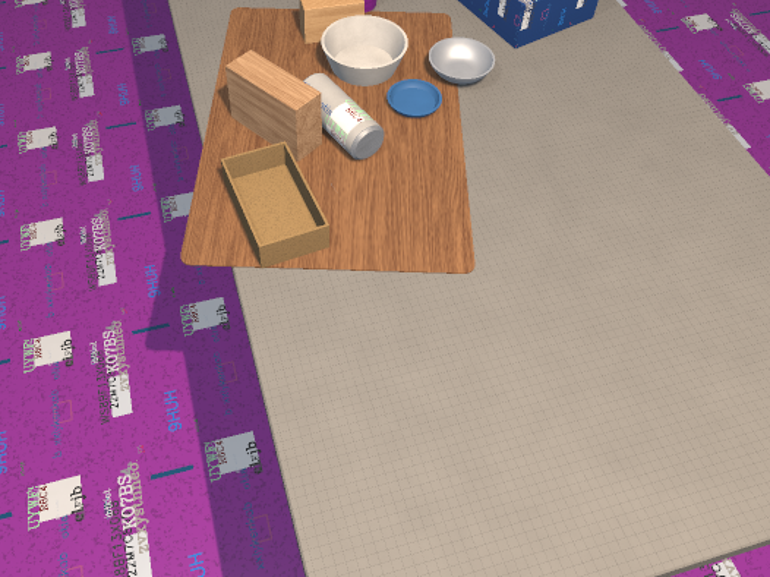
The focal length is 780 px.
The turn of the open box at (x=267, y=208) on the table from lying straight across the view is 66°.
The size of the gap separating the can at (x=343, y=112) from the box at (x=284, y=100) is 0.8 cm.
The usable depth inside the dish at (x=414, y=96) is 0.9 cm.
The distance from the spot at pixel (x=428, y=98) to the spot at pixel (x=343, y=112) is 15.4 cm.
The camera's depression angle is 55°.
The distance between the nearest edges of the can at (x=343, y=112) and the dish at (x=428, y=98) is 5.4 cm.
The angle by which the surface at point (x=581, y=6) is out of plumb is 0°.
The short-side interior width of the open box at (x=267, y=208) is 7.9 cm.
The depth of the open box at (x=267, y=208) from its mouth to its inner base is 3.7 cm.
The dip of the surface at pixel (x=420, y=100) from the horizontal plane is 0°.
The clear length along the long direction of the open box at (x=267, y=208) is 14.3 cm.
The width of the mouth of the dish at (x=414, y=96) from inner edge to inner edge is 6.9 cm.
